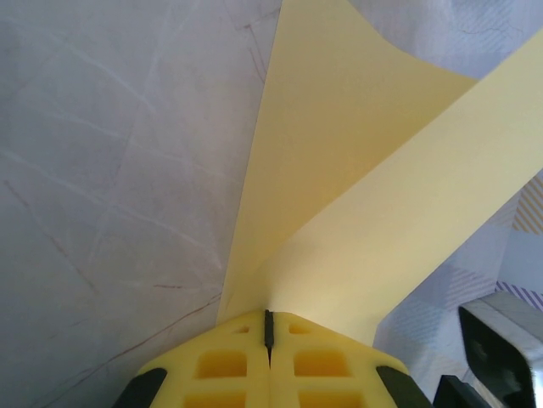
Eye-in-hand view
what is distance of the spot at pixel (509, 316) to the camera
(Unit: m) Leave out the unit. 0.141
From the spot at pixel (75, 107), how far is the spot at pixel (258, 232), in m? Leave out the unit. 0.049
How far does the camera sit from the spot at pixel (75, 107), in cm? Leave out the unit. 4.9
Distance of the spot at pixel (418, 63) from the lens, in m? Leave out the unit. 0.120
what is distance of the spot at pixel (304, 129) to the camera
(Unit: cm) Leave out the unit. 8.7
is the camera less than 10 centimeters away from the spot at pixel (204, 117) Yes.
